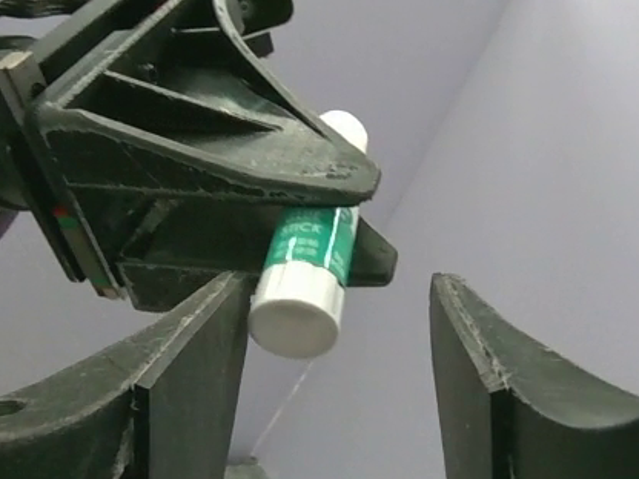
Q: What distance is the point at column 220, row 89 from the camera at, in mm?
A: approximately 193 mm
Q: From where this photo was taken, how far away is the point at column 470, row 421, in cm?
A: approximately 9.3 cm
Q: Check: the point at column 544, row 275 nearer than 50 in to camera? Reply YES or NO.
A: YES
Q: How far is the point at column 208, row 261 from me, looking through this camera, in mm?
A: approximately 184 mm
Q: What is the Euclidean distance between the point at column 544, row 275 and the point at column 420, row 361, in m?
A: approximately 0.209 m
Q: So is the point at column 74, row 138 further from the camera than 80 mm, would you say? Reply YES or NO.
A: YES
